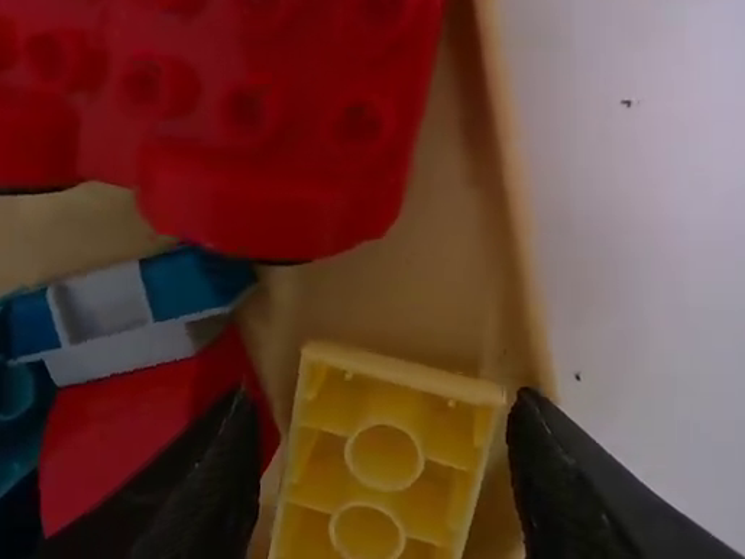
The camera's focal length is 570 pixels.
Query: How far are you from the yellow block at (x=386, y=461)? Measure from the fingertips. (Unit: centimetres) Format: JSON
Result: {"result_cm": 0.7}
